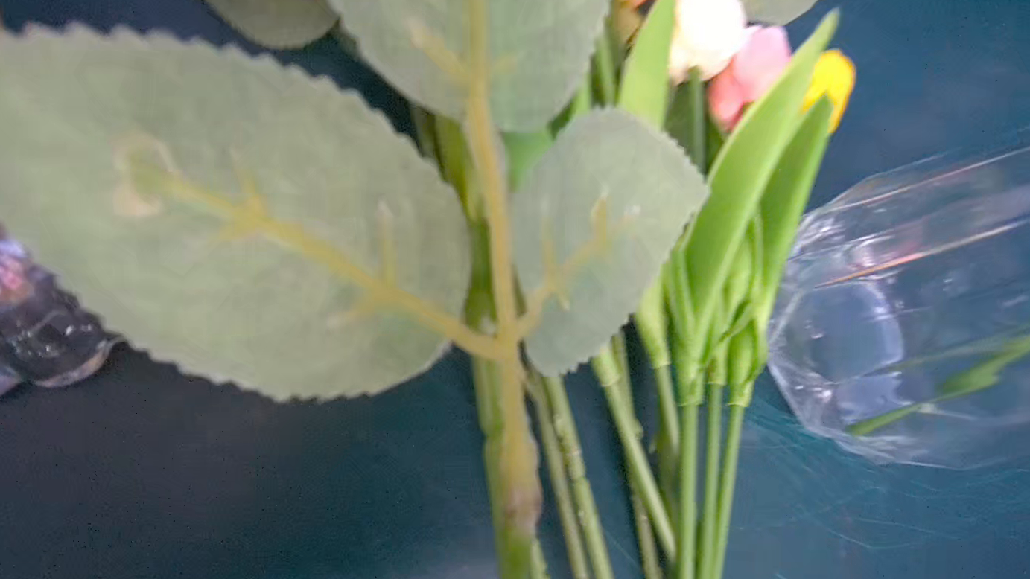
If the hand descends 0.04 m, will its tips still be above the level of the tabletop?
yes

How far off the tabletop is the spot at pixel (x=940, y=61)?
0.000 m

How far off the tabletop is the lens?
0.172 m

